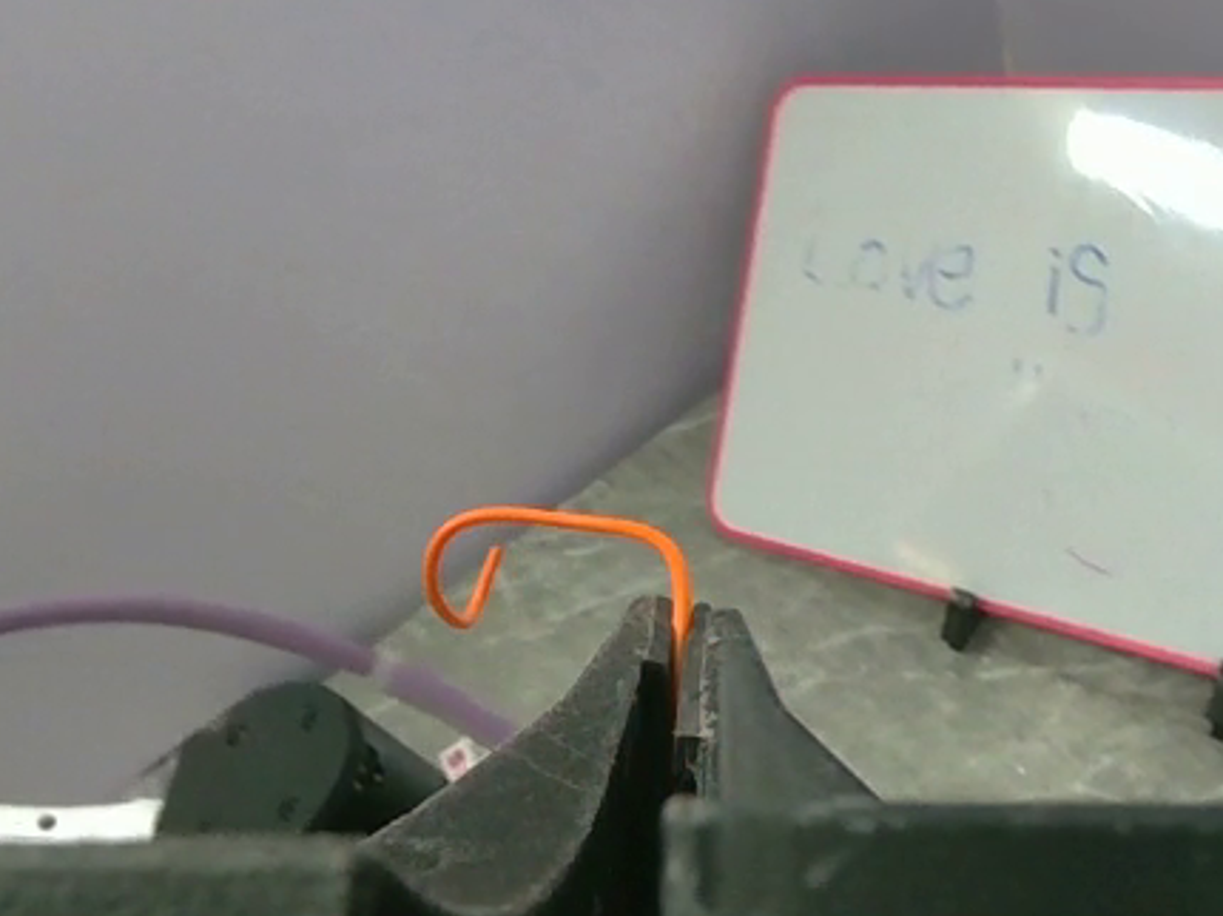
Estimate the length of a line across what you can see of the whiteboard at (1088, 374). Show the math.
True size ≈ 29.6 cm
Edge pixels: (1036, 622), (1151, 82)
Apparent size = √((1151 - 1036)² + (622 - 82)²) = 552 px
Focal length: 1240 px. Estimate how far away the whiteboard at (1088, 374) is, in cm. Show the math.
Depth = focal length × true size / apparent size = 1240 × 29.6 / 552 = 66.5 cm
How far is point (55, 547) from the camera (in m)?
0.705
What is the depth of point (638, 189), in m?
0.806
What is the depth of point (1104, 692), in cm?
67.9
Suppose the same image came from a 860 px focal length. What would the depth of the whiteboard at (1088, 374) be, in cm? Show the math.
Depth = focal length × true size / apparent size = 860 × 29.6 / 552 = 46.1 cm
